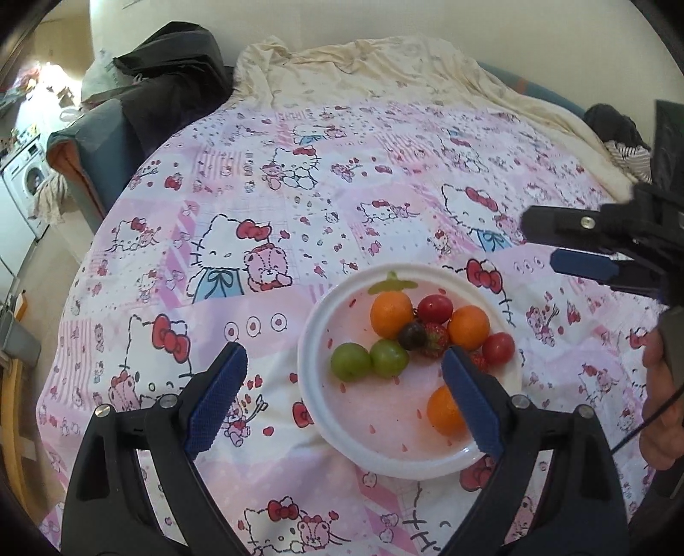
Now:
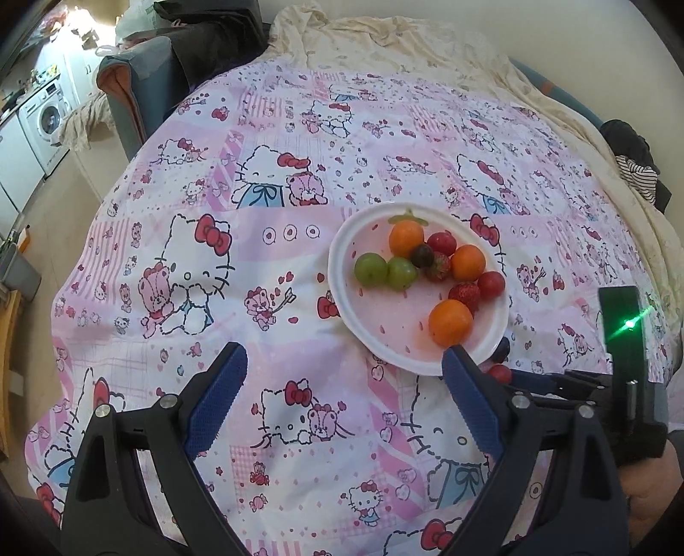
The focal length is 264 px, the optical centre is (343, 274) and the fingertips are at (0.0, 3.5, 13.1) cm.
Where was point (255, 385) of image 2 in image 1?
[236, 504]
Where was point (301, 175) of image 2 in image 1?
[261, 249]
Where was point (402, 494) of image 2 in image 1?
out of view
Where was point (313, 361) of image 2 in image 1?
[293, 479]
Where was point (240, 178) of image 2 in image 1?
[196, 262]
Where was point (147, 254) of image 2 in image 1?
[112, 360]
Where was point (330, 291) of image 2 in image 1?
[303, 400]
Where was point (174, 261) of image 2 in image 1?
[137, 369]
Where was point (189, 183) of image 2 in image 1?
[142, 275]
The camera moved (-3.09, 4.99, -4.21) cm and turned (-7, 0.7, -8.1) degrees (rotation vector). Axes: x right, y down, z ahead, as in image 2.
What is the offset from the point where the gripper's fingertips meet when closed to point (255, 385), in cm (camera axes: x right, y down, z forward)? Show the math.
Same point in image 1: (236, 504)
Lens distortion: too large to triangulate
Estimated depth ≈ 18.0 cm
Right of the camera ≈ -6.7 cm
Down from the camera ≈ 8.4 cm
Offset = (right, down, depth) - fingertips = (-6.7, 8.4, 18.0) - (0.0, 3.5, 13.1) = (-6.7, 4.9, 4.9) cm
Between the fingers? no
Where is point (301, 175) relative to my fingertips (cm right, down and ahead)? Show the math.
Same point in image 1: (261, 249)
Lens distortion: small
Without the rotation = (261, 249) rotated by (7, -0.7, 8.1) degrees = (262, 204)
Shift in x = 262 - 301 = -39 px
Pixels from centre = 262 - 343 = -81 px
Depth = (focal length · move right - pixels from centre · move ahead) / shift = (264 · (-3.09) - (-81) · (-4.21)) / (-39) = (-815.76 - 341.01) / (-39) = -1156.77 / (-39) = 29.7 cm
Right of the camera ≈ -5.0 cm
Down from the camera ≈ -11.9 cm
Offset = (right, down, depth) - fingertips = (-5.0, -11.9, 29.7) - (0.0, 3.5, 13.1) = (-5.0, -15.4, 16.6) cm
Between the fingers? no
